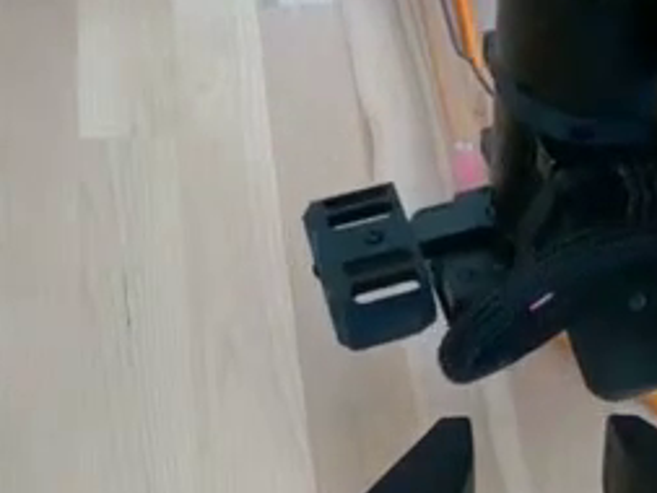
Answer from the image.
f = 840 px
The camera is separated from the surface at [136, 411] by 38 cm.
From the lens, the surface at [375, 250] is about 28 cm away.
From the surface at [375, 250] to the surface at [159, 131] it is 22 cm.
Relative to the camera, the surface at [598, 84] sits at a depth of 22 cm.
The surface at [102, 35] sits 49 cm from the camera.
Along the camera's viewing axis, the surface at [364, 476] is 37 cm out.
From the viewpoint of this photo, the surface at [440, 465] is 9 cm away.
The real-world distance between the surface at [136, 411] and the surface at [364, 476] is approximately 10 cm.
